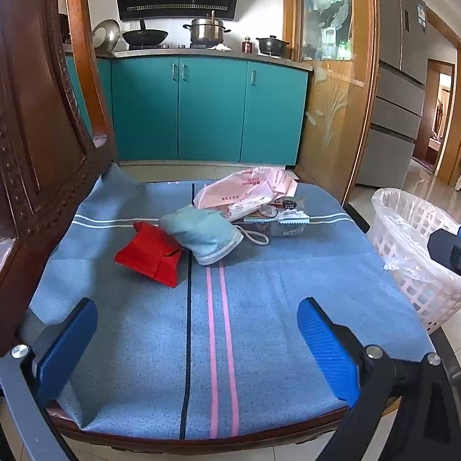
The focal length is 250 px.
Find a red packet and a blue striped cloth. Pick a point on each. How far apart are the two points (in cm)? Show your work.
Red packet: at (152, 258), depth ≈ 24.5 cm
Blue striped cloth: at (206, 334), depth ≈ 20.3 cm
Offset across the image ≈ 8.3 cm
Depth offset = 24.5 - 20.3 = 4.2 cm
Distance = √(offset across the image² + depth offset²) = √(8.3² + 4.2²) = 9.3 cm
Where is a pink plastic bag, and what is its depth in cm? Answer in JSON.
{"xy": [246, 192], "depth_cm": 30.6}
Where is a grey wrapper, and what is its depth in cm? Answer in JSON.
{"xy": [287, 224], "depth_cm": 28.0}
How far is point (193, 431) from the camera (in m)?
0.124
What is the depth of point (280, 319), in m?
0.213
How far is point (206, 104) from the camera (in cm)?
139.5
